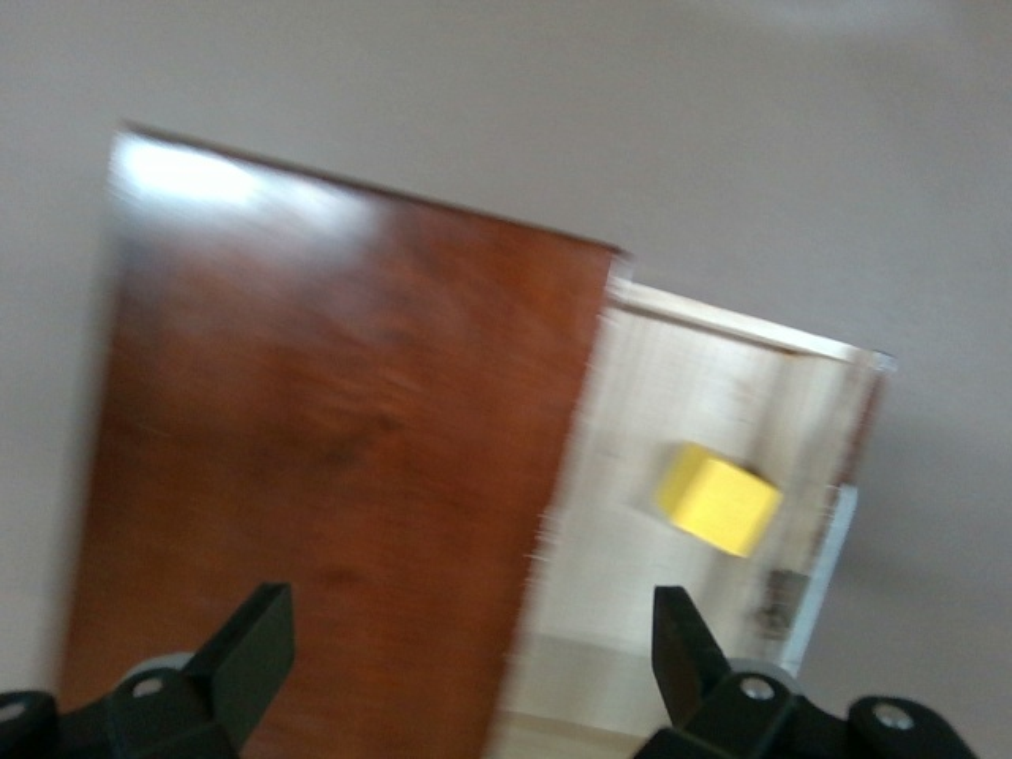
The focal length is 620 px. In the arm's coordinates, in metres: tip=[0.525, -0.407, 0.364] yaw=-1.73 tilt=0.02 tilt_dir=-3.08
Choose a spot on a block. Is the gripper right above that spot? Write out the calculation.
Block: at (721, 498)
Where the gripper would land: (490, 471)
Error right in the picture ≈ 0.148 m
Error up in the picture ≈ -0.040 m
Picture right, in the arm's axes = (cos(yaw), sin(yaw)) = (cos(-1.73), sin(-1.73)) = (-0.159, -0.987)
Picture up, in the arm's axes = (-sin(yaw), cos(yaw)) = (0.987, -0.159)
Move = error right × picture right + error up × picture up = 0.148 × (-0.159, -0.987) + (-0.040) × (0.987, -0.159) = (-0.063, -0.140) m
Goal = tip + move = (0.525, -0.407) + (-0.063, -0.140) = (0.462, -0.547) m
Length of the move = √((-0.063)² + (-0.140)²) = 0.154 m
Lined up (within 0.02 m)? 0.154 ≥ 0.02, so no
